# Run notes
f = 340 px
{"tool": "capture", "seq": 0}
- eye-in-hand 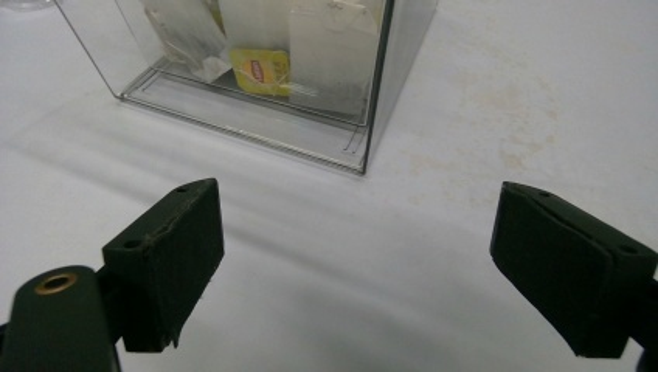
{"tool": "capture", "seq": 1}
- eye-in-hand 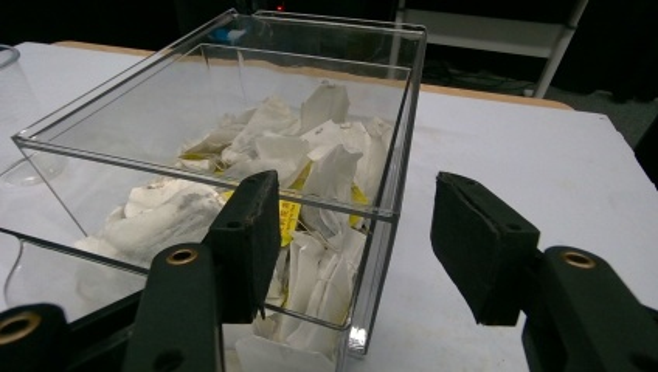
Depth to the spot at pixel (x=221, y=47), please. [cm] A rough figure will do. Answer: 25 centimetres
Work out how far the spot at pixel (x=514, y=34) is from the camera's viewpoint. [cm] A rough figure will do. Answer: 155 centimetres
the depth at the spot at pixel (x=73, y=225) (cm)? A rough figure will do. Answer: 25 centimetres
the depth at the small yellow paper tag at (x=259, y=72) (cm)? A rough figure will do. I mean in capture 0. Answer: 17 centimetres
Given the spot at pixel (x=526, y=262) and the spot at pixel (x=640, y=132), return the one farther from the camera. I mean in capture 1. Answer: the spot at pixel (x=640, y=132)
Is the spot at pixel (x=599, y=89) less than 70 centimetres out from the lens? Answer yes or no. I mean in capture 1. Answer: no
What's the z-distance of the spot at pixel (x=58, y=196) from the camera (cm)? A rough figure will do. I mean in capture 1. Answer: 15 centimetres
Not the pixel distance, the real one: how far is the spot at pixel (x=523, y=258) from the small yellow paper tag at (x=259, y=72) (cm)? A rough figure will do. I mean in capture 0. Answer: 15 centimetres
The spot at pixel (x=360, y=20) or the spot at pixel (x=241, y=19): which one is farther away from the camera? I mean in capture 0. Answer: the spot at pixel (x=241, y=19)
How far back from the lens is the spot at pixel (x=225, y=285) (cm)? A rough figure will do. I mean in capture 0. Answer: 13 centimetres
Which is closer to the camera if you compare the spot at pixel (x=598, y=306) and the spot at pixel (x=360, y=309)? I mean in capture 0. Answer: the spot at pixel (x=598, y=306)
